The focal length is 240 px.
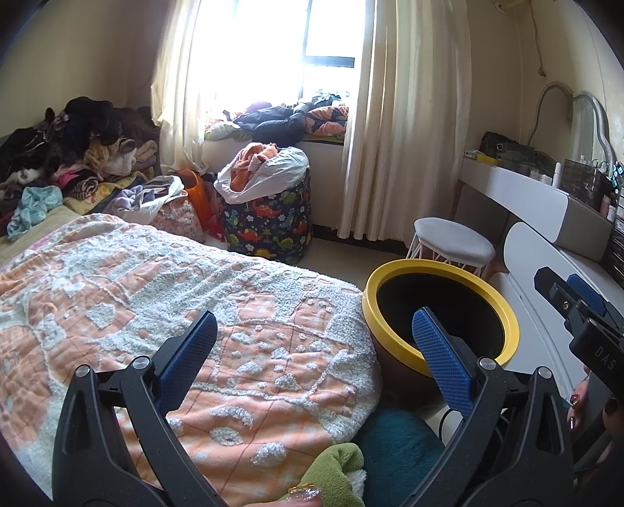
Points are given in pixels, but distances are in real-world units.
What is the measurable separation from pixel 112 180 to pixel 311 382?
5.771 ft

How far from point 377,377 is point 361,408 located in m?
0.06

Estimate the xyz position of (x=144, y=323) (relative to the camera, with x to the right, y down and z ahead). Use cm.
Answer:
(-22.3, 10.0, 25.3)

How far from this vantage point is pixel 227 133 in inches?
59.49

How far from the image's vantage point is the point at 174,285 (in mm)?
329

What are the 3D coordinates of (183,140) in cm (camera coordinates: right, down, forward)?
(-89.5, -76.0, 139.0)

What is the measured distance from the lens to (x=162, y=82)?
1.28 m

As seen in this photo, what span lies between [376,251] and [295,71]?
1.78 meters

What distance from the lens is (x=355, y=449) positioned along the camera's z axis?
0.512ft

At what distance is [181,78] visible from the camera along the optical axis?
118.6cm

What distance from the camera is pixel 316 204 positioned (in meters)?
1.53

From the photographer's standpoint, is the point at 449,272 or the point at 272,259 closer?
the point at 449,272

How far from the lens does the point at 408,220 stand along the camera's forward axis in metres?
1.37

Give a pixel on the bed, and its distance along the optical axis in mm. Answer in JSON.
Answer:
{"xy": [156, 280], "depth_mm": 323}

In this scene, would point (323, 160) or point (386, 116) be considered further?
point (323, 160)

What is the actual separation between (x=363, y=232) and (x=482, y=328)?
1104 millimetres

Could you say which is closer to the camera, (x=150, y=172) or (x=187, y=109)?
(x=187, y=109)

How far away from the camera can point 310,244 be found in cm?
155.5
